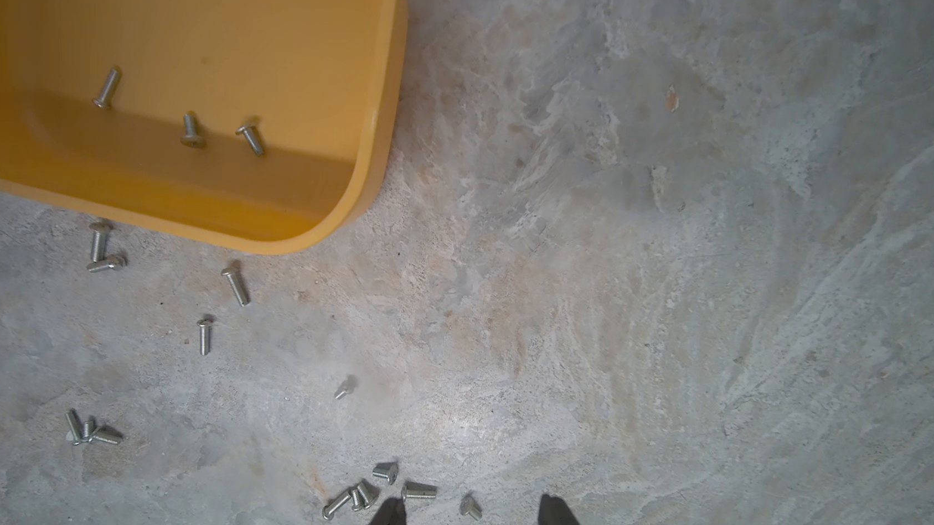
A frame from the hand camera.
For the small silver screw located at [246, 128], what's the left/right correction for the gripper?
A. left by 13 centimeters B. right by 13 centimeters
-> A
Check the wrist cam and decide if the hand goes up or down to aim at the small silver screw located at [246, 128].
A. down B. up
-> B
